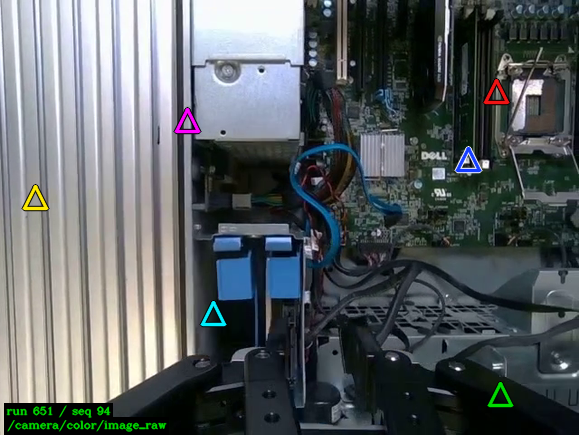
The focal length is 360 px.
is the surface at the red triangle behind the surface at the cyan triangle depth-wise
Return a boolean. true
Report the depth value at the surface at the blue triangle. 34.3 cm
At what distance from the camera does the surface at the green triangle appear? 9.5 cm
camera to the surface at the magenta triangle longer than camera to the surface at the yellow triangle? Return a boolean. false
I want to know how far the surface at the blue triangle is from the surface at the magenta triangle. 26.8 cm
